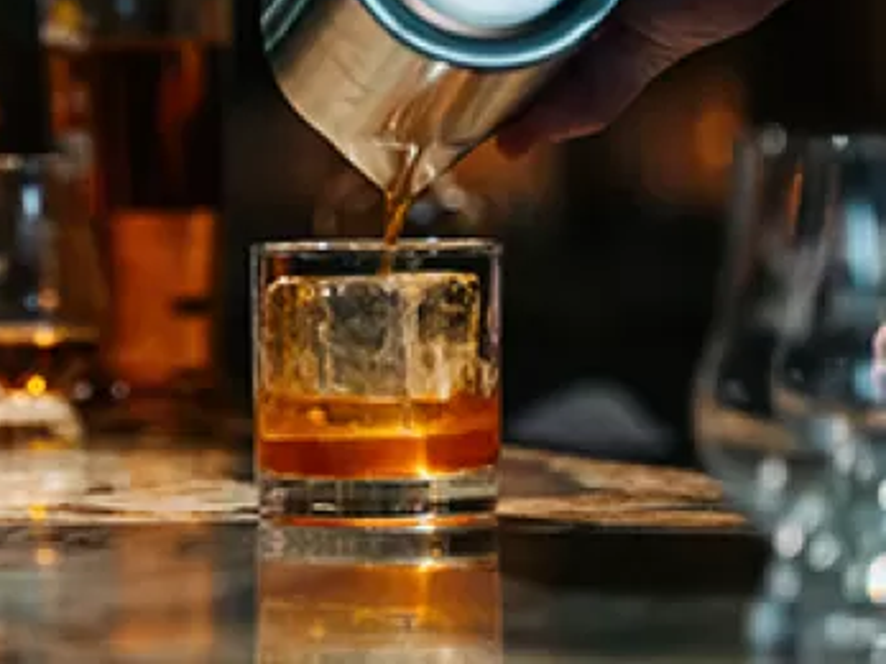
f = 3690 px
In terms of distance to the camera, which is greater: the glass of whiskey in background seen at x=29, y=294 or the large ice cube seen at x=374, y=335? The glass of whiskey in background.
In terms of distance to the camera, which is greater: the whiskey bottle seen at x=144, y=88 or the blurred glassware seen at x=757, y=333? The whiskey bottle.
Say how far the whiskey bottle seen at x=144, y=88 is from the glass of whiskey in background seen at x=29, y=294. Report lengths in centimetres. About 16.8cm.
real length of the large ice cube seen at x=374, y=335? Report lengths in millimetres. About 64mm.
